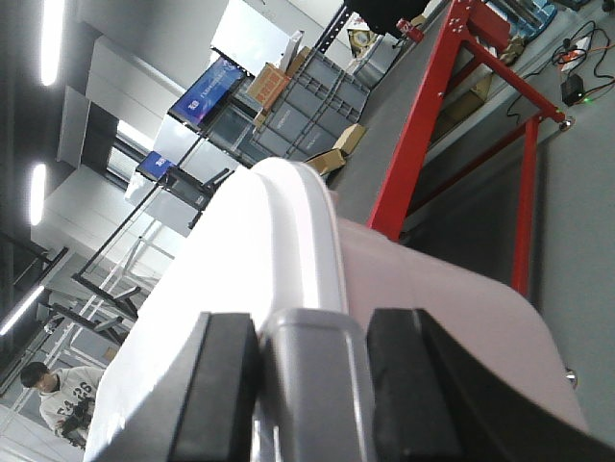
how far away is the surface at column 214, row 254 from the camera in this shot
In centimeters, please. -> 23.3cm
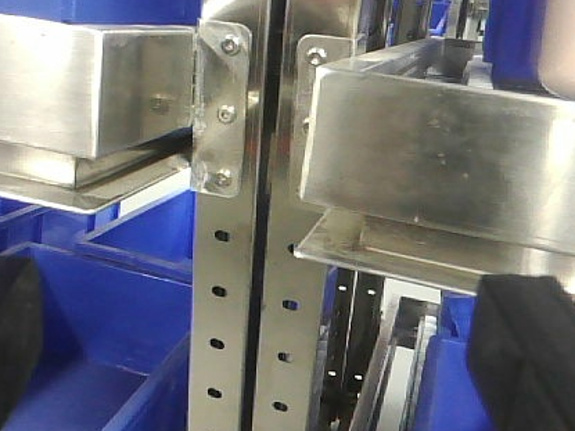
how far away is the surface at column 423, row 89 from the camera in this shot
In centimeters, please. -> 32.1cm
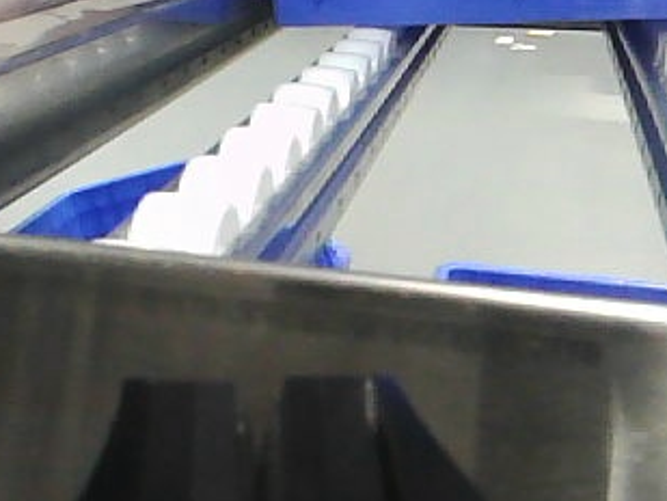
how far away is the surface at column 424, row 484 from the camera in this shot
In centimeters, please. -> 9.5cm
